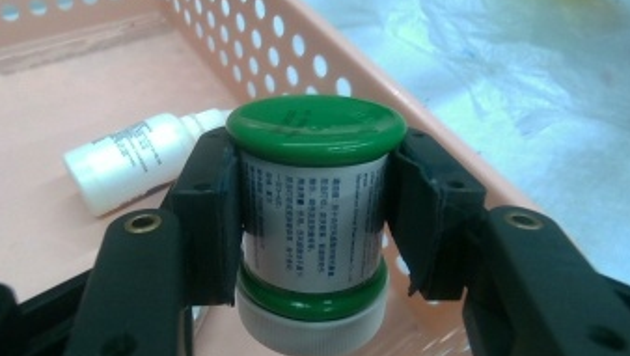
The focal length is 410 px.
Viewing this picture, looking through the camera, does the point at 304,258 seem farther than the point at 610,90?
No

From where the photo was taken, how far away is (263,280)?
0.099 meters

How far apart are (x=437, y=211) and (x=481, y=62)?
0.868 ft

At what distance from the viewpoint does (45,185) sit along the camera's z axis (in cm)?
18.6

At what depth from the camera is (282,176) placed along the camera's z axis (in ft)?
0.288

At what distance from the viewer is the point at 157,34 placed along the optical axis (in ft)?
0.864

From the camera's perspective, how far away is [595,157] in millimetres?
263

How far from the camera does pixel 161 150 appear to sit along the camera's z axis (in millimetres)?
177

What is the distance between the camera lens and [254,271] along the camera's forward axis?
10.0 cm

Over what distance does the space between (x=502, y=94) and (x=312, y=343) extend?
25.1 centimetres

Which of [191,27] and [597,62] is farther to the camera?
[597,62]

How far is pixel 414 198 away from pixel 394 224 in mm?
14

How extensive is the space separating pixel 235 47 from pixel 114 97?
0.255ft

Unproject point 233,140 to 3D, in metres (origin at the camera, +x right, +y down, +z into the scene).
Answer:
(-0.019, -0.009, 0.094)

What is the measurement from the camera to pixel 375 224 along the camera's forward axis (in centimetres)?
9.7

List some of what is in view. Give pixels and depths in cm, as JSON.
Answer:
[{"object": "green-capped white jar", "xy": [315, 213], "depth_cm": 8.8}]

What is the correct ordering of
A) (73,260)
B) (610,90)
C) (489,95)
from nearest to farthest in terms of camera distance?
(73,260)
(489,95)
(610,90)

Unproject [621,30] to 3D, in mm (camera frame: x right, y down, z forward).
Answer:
(261, -125, 361)
